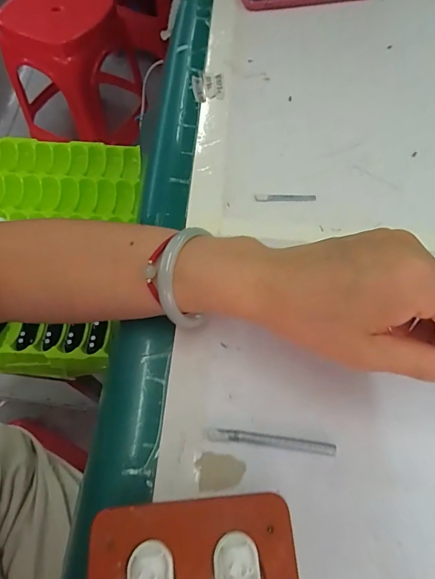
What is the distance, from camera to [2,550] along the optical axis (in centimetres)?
33.8

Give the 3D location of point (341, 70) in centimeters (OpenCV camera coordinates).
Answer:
(12.7, -22.4, 38.5)

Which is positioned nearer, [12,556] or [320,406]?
[320,406]

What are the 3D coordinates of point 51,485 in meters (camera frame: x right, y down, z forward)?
(-0.166, 0.196, 0.390)

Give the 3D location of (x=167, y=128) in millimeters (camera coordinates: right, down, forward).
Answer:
(-46, -148, 347)

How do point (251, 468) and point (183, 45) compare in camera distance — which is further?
point (183, 45)

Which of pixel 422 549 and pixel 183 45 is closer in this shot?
pixel 422 549

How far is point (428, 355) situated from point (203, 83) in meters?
0.32

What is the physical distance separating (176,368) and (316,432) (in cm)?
9.4

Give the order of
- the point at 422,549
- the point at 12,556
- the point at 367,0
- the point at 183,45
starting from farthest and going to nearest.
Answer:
the point at 367,0, the point at 183,45, the point at 12,556, the point at 422,549

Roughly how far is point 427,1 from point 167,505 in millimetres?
599

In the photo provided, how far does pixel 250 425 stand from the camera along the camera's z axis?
23.2cm

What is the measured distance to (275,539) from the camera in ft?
0.63

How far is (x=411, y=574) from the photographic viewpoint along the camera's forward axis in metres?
0.20

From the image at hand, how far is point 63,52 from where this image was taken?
1.01m

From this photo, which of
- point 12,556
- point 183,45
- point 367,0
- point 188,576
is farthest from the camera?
point 367,0

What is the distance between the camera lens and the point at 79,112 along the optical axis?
1.27m

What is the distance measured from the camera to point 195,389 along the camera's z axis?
0.796 feet

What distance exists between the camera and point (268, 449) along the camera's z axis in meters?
0.23

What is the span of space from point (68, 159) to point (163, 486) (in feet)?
2.11

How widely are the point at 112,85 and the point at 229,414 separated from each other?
154.5 centimetres

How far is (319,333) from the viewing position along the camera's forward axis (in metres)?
0.19

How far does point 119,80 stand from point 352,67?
4.394 ft
